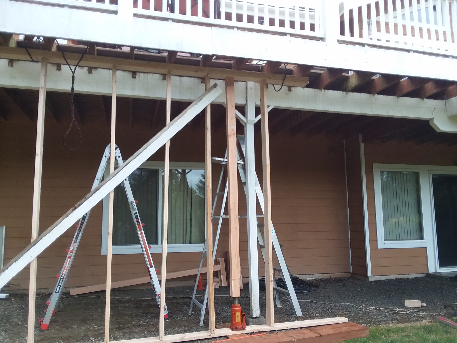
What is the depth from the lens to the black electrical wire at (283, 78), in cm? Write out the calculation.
Opposite edges: (286, 65), (273, 89)
Physical size across the line of sight ≈ 32.6 cm
Size in the image = √((286 − 273)² + (89 − 65)²) = 27 px
Focal length ≈ 380 px
Depth = focal length × physical size ÷ size in the image = 380 × 32.6 ÷ 27 = 458.8 cm
